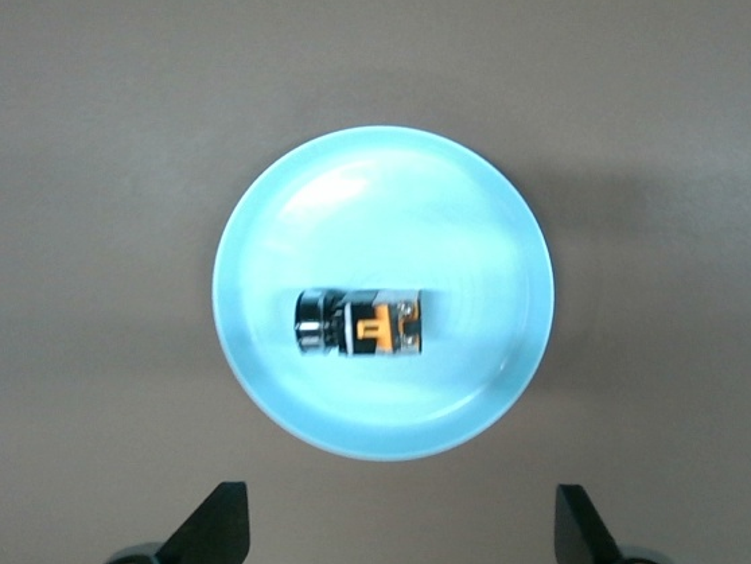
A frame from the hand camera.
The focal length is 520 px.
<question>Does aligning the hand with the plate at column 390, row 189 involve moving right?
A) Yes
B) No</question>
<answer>B</answer>
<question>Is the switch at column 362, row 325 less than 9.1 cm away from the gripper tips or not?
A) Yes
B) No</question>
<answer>B</answer>
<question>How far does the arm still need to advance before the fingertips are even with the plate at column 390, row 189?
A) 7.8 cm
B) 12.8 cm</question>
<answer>B</answer>
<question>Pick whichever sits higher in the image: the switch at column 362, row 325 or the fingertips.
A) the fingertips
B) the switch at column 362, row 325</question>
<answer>B</answer>
